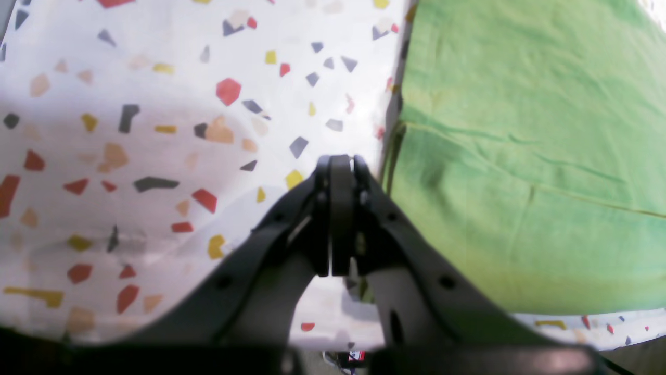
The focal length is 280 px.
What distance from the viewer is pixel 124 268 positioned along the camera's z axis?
0.459 feet

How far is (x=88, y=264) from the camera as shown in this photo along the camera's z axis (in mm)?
136

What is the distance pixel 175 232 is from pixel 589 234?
11.59 inches

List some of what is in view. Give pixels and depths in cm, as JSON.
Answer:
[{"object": "table", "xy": [156, 104], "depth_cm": 14.4}]

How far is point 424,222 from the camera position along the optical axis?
182mm

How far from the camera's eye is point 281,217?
0.089 meters

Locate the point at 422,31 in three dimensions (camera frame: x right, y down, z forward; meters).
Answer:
(0.053, -0.100, 0.177)

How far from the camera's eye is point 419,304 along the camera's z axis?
0.211 ft

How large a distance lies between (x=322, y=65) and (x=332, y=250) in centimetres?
11.6

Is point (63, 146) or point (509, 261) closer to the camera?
point (63, 146)

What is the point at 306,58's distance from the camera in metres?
0.162

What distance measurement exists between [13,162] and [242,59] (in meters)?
0.117

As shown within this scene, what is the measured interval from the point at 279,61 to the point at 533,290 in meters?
0.232

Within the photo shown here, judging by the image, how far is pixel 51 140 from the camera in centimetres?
13.1

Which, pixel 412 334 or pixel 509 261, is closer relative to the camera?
pixel 412 334

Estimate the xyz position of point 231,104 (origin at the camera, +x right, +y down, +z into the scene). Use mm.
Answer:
(-58, -47, 153)

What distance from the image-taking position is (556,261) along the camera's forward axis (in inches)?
8.43

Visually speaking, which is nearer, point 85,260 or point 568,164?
point 85,260
